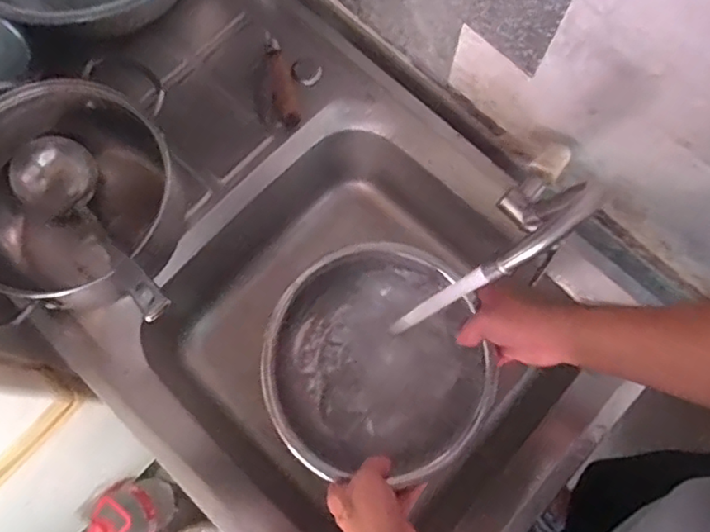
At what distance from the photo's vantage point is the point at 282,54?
2.404 ft

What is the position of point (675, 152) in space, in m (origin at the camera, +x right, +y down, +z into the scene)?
(0.286, -0.101, 0.514)

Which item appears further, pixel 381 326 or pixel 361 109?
pixel 361 109

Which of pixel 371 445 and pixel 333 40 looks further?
pixel 333 40

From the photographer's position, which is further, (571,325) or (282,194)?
(282,194)

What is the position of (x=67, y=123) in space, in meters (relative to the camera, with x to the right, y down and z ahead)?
(-0.329, -0.163, 0.658)

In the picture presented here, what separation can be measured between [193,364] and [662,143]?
0.607m

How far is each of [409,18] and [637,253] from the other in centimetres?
37.8

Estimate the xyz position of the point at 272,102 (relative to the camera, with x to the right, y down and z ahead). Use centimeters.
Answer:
(-10.3, -20.4, 72.0)

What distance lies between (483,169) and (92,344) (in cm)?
49.0

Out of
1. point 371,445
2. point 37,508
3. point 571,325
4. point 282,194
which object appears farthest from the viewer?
point 37,508

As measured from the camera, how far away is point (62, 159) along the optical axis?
65.3cm

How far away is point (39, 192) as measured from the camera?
648 mm

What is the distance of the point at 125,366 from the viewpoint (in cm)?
64.0

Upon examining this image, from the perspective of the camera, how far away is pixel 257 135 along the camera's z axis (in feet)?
2.367

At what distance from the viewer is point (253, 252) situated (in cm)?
82.6

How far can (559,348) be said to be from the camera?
0.535 meters

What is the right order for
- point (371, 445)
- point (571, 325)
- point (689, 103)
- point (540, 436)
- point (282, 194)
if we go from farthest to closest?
point (282, 194) > point (540, 436) > point (371, 445) > point (571, 325) > point (689, 103)

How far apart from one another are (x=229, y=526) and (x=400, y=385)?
0.225m

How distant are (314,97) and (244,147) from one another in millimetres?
108

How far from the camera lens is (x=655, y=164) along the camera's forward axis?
1.778 ft

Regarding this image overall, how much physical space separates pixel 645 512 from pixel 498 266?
0.844 ft

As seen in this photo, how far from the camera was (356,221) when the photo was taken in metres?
0.836
